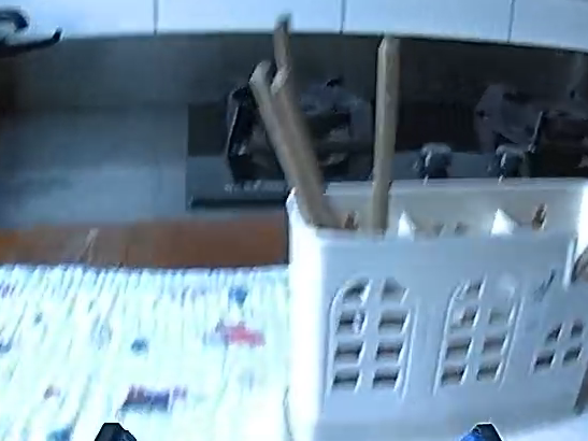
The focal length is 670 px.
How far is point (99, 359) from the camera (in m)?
0.454
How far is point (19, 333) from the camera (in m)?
0.477
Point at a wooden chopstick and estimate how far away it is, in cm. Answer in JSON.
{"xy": [384, 158], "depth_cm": 29.0}
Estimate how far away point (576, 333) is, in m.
0.378
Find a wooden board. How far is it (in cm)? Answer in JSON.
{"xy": [246, 241], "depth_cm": 63.1}
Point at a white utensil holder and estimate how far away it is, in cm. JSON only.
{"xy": [431, 328], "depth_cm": 34.9}
